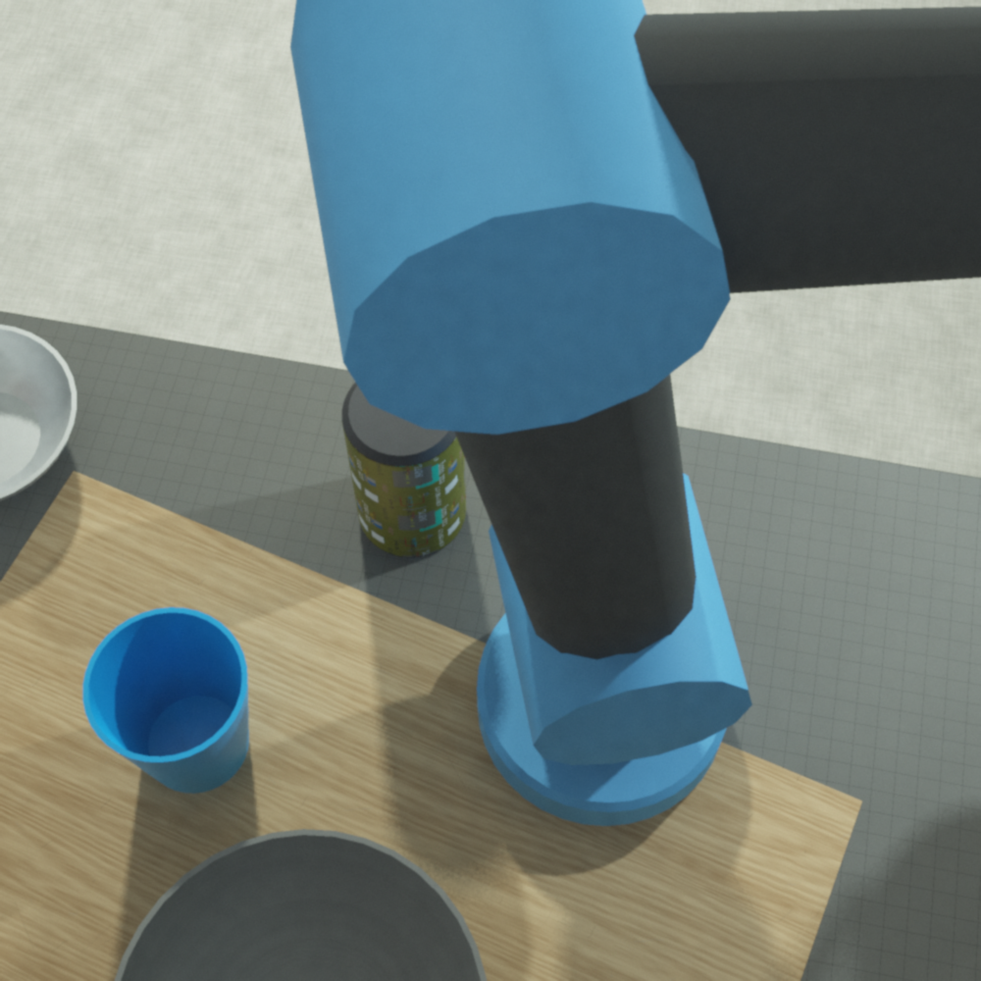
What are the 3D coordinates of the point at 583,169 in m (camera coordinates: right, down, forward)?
(0.023, -0.079, 0.379)

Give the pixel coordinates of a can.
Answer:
(403, 479)

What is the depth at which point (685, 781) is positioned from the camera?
82.6cm

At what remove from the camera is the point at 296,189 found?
2219 mm

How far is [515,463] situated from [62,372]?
1.655 ft

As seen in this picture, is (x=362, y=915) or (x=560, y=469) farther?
(x=362, y=915)

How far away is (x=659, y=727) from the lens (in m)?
0.745

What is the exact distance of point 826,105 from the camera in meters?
0.424

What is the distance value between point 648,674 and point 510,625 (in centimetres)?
9.1

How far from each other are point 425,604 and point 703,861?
21.8 cm

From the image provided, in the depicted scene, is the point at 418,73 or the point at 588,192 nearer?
the point at 588,192

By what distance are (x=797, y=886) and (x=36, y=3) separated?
2036 millimetres

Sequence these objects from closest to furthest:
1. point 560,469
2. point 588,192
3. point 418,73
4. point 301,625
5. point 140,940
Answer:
1. point 588,192
2. point 418,73
3. point 560,469
4. point 140,940
5. point 301,625

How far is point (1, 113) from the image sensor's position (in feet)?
7.506

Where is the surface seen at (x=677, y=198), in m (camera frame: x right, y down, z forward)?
(0.048, -0.075, 0.392)

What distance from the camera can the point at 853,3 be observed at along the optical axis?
7.834 ft

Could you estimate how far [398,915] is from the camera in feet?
2.627

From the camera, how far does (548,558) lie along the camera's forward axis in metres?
0.605
